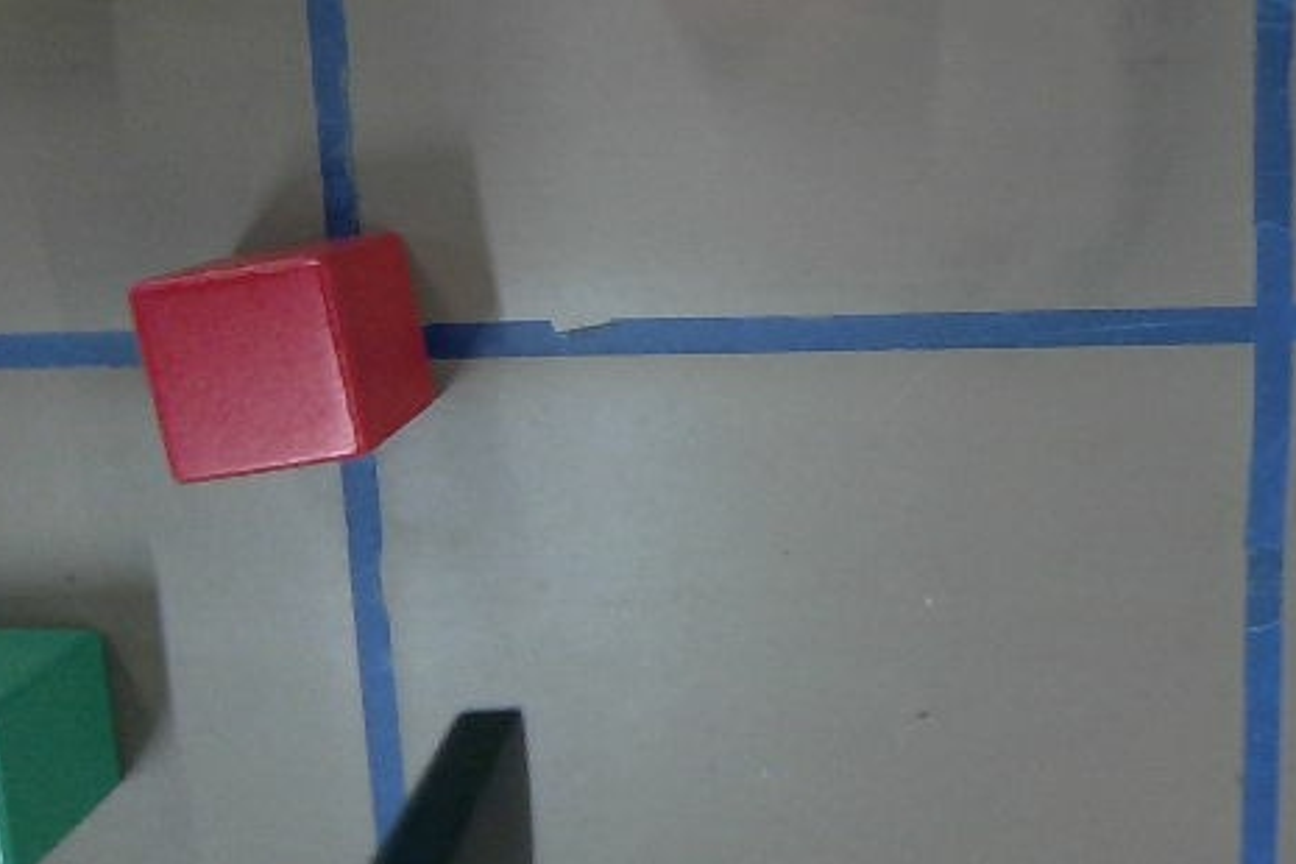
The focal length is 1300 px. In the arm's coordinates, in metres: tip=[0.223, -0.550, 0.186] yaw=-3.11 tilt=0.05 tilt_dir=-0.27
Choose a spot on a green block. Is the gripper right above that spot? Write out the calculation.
Green block: pixel (15, 698)
Where the gripper would land: (899, 412)
Offset right in the picture ≈ -0.227 m
Offset up in the picture ≈ -0.065 m
Picture right, in the arm's axes = (cos(yaw), sin(yaw)) = (cos(-3.11), sin(-3.11)) = (-1.000, -0.032)
Picture up, in the arm's axes = (-sin(yaw), cos(yaw)) = (0.032, -1.000)
Move = offset right × picture right + offset up × picture up = -0.227 × (-1.000, -0.032) + (-0.065) × (0.032, -1.000) = (0.225, 0.072) m
Target = tip + move = (0.223, -0.550) + (0.225, 0.072) = (0.448, -0.478) m
Distance to move = √(0.225² + 0.072²) = 0.236 m
Lined up (within 0.02 m)? 0.236 ≥ 0.02, so no
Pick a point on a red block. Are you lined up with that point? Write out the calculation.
Red block: pixel (288, 355)
Where the gripper would land: (899, 412)
Offset right in the picture ≈ -0.141 m
Offset up in the picture ≈ 0.025 m
Picture right, in the arm's axes = (cos(yaw), sin(yaw)) = (cos(-3.11), sin(-3.11)) = (-1.000, -0.032)
Picture up, in the arm's axes = (-sin(yaw), cos(yaw)) = (0.032, -1.000)
Move = offset right × picture right + offset up × picture up = -0.141 × (-1.000, -0.032) + 0.025 × (0.032, -1.000) = (0.142, -0.020) m
Target = tip + move = (0.223, -0.550) + (0.142, -0.020) = (0.365, -0.570) m
Distance to move = √(0.142² + (-0.020)²) = 0.143 m
Lined up (within 0.02 m)? 0.143 ≥ 0.02, so no
